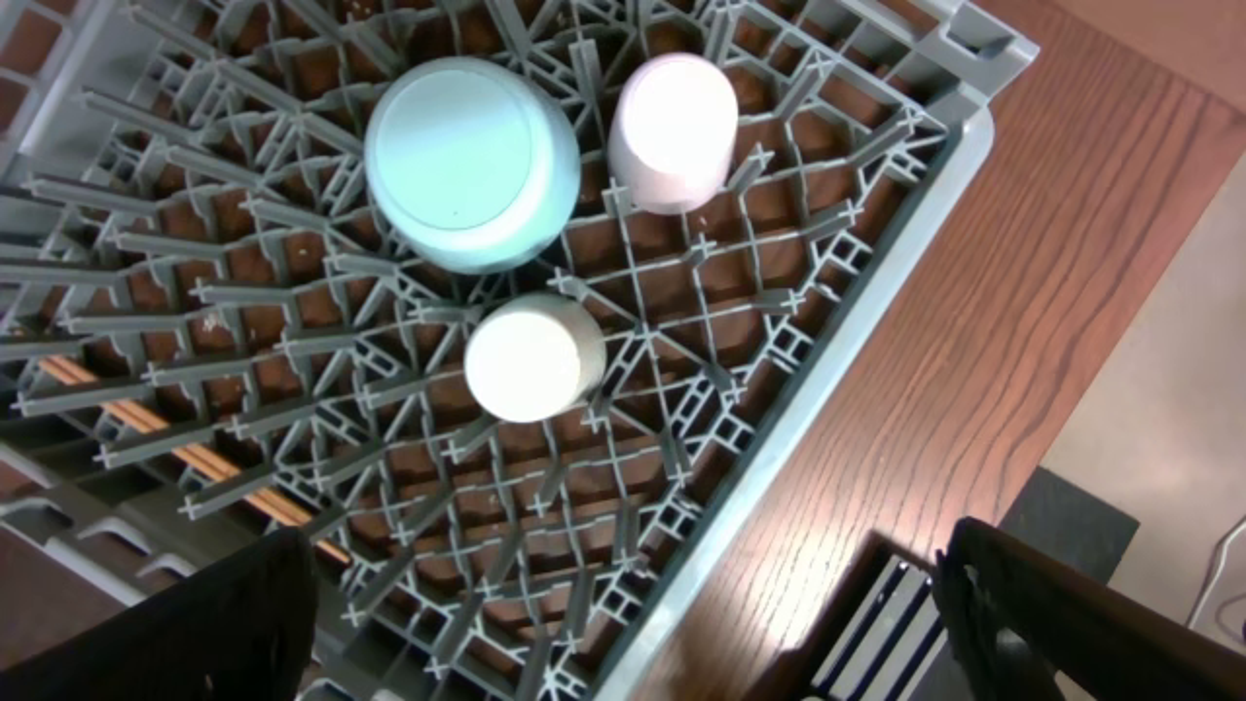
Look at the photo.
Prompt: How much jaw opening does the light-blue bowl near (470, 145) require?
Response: 11.2 cm.

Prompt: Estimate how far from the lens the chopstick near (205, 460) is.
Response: 41.4 cm.

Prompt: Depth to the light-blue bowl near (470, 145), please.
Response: 31.9 cm.

